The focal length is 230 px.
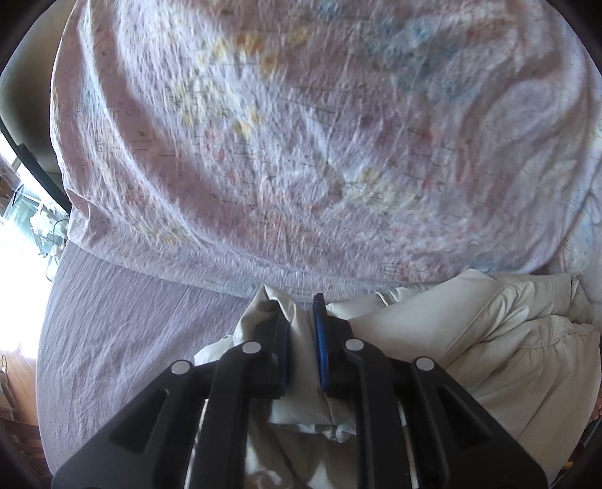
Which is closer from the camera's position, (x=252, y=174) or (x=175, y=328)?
(x=252, y=174)

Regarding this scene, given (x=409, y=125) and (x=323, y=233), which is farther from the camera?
(x=323, y=233)

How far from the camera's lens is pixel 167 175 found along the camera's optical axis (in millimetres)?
125

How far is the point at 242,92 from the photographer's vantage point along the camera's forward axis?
81mm

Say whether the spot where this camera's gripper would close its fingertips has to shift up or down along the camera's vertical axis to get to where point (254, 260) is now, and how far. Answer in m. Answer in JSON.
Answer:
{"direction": "up", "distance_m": 0.023}

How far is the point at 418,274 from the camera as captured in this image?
0.502 feet

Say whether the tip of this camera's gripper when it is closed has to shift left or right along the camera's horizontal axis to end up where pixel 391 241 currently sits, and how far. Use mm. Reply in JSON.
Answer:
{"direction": "right", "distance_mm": 56}

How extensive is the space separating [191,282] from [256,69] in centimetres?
17.1

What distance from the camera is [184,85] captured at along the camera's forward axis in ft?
0.274

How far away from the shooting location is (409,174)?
9.4cm

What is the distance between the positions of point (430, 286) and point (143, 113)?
0.774 ft

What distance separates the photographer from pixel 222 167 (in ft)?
0.393

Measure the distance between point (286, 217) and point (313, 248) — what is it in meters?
0.030

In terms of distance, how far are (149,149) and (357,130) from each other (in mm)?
123

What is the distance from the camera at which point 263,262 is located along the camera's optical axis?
0.558 feet

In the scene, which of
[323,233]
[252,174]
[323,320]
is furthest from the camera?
[323,233]

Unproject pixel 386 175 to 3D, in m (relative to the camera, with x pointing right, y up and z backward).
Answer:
(0.040, 0.032, -0.097)

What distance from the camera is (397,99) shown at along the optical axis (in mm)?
75

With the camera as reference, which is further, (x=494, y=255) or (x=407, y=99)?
(x=494, y=255)

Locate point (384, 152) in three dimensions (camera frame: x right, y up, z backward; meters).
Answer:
(0.036, 0.040, -0.089)

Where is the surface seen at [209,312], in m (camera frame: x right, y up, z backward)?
(-0.077, -0.057, -0.180)

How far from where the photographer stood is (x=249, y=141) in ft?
0.338

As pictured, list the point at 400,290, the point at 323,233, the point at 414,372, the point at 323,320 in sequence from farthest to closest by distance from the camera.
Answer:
the point at 400,290
the point at 323,233
the point at 323,320
the point at 414,372

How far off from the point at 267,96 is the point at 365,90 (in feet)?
0.131

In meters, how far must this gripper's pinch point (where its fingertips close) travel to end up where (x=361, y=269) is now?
0.055

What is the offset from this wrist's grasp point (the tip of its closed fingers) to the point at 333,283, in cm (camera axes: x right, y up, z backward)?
(2.5, 0.6, -4.3)

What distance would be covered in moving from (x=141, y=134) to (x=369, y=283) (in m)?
0.191
